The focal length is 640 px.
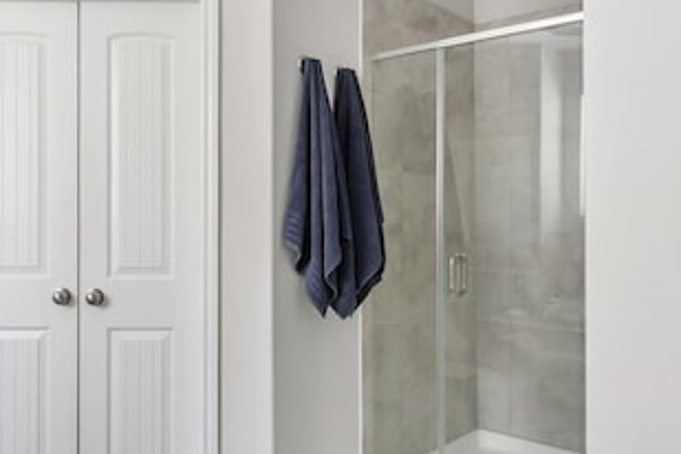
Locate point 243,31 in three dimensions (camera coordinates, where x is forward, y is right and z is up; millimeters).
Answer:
(2189, -348, 685)

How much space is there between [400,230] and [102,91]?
4.55 ft

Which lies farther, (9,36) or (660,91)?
(9,36)

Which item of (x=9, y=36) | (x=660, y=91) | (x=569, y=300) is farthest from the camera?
(x=569, y=300)

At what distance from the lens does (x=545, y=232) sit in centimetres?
287

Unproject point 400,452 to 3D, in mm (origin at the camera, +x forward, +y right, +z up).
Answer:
(2888, 233, -981)

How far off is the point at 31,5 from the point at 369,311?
1.77m

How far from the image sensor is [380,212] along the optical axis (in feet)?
8.17

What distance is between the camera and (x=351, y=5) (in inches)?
102

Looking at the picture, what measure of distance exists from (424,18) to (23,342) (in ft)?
7.42

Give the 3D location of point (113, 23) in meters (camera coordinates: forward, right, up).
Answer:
(2.16, -0.82, 0.73)

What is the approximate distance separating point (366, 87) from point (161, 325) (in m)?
1.27

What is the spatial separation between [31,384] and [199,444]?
643 mm

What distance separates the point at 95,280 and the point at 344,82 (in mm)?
1206

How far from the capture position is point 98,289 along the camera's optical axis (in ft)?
7.19

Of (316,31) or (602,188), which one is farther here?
(316,31)

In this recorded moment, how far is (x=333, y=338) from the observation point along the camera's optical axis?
2.55m

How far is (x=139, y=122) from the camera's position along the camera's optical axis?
2.20 m

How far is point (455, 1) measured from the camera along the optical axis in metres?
3.36

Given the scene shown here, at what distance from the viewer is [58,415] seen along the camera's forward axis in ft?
7.13

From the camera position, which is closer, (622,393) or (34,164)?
(622,393)

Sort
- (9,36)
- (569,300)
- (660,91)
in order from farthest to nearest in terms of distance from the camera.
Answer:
1. (569,300)
2. (9,36)
3. (660,91)

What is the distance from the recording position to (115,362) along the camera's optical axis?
2.22m
